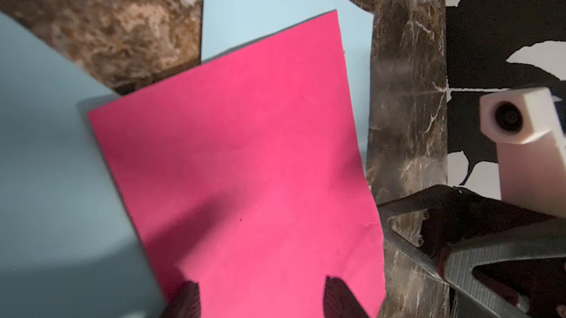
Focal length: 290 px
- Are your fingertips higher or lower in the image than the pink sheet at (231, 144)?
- lower
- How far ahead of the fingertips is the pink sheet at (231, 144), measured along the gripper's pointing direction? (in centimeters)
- approximately 3.3 cm
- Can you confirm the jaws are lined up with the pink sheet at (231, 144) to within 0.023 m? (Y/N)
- N
